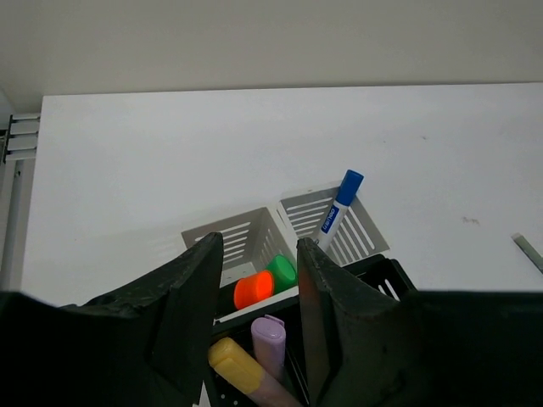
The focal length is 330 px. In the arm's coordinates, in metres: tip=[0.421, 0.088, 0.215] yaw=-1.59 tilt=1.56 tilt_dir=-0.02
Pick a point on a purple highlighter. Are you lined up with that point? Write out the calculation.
Purple highlighter: pixel (268, 331)
Going straight down, the gripper lands at: (239, 320)
Gap right in the picture ≈ 0.019 m
Gap up in the picture ≈ -0.008 m
Picture right, in the arm's axes = (cos(yaw), sin(yaw)) = (cos(-1.59), sin(-1.59)) = (-0.019, -1.000)
Picture up, in the arm's axes = (-sin(yaw), cos(yaw)) = (1.000, -0.019)
Move = gap right × picture right + gap up × picture up = 0.019 × (-0.019, -1.000) + (-0.008) × (1.000, -0.019) = (-0.008, -0.019) m
Goal = tip + move = (0.421, 0.088) + (-0.008, -0.019) = (0.413, 0.069) m
Length of the move = √((-0.008)² + (-0.019)²) = 0.021 m
Lined up (within 0.02 m)? 0.021 ≥ 0.02, so no
